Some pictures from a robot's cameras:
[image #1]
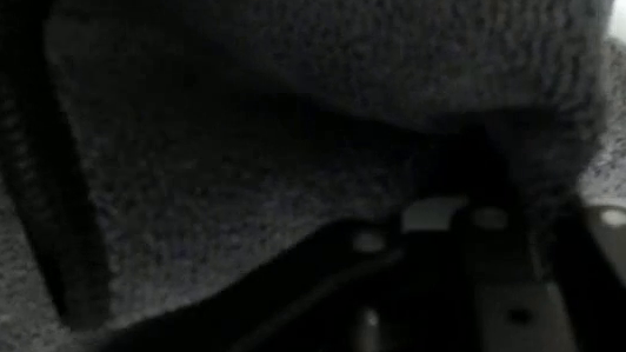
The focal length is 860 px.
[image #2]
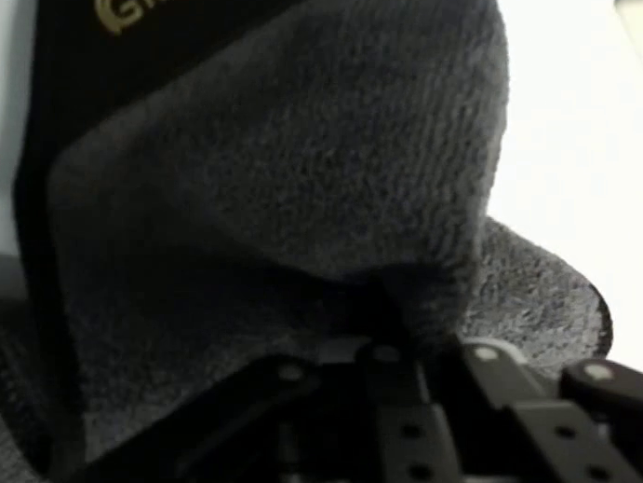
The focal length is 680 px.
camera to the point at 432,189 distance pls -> approximately 13.9 centimetres
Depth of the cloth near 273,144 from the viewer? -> approximately 14.4 centimetres
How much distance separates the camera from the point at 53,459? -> approximately 16.0 centimetres
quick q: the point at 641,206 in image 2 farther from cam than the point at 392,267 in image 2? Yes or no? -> yes
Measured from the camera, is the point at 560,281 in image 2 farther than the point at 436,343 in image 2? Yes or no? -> yes
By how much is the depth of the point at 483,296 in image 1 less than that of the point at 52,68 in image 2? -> 4.6 centimetres
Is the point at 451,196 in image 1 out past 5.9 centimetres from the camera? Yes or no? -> yes
